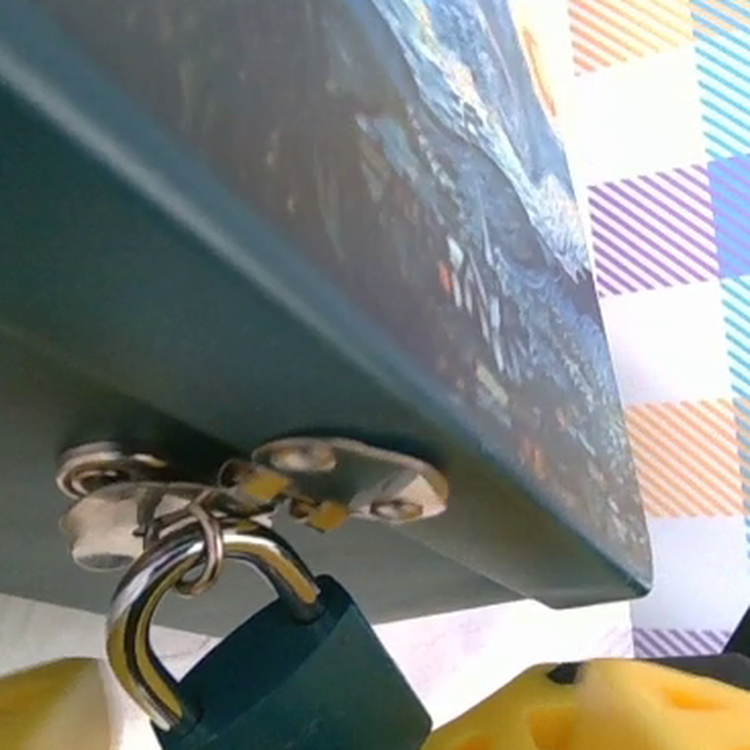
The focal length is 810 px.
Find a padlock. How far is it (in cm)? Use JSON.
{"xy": [297, 722], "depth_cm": 7.9}
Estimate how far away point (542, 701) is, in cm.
11.9
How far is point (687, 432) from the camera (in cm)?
61.1
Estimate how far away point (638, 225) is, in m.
0.62
